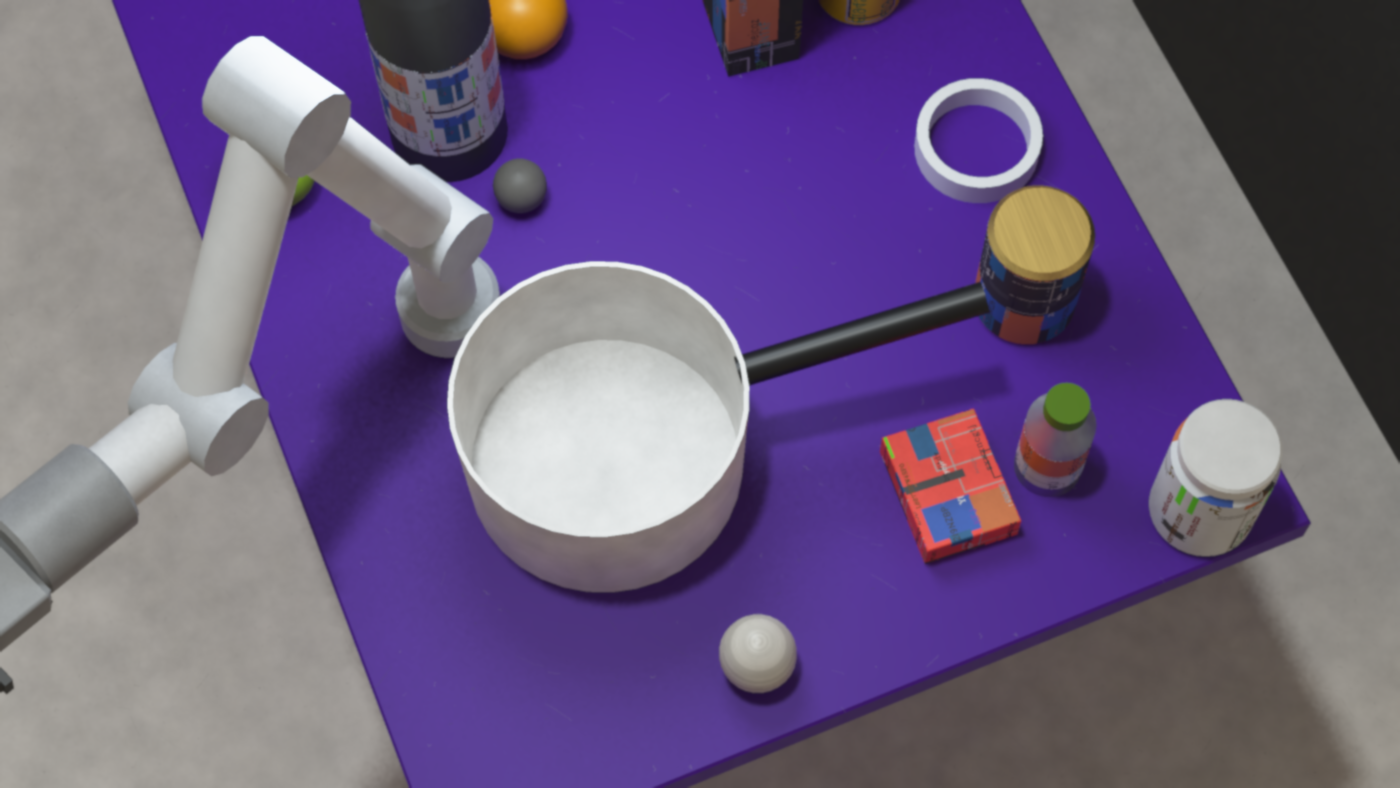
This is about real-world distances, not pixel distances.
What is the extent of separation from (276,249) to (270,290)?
39.2 centimetres

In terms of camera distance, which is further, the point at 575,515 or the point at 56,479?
the point at 575,515

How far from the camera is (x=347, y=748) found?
2.30 m

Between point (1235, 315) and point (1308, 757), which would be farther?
point (1235, 315)

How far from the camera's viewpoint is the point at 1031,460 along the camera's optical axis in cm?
170.7

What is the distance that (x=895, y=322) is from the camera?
5.430 ft

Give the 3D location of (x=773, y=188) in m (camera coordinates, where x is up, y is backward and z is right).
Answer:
(0.152, -1.849, 0.055)

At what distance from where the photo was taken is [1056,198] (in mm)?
1720

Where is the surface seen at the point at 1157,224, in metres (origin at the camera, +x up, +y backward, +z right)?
(0.171, -2.518, 0.462)

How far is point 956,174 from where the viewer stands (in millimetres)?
1826

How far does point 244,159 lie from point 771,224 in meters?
0.54

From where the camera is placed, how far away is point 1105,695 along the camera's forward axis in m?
2.32

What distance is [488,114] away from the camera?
5.898 ft

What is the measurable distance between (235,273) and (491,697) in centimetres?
40.2

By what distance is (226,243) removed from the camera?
1.42 m

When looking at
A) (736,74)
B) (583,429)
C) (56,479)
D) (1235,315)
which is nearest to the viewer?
(56,479)

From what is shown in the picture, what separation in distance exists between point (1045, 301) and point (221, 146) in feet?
2.05
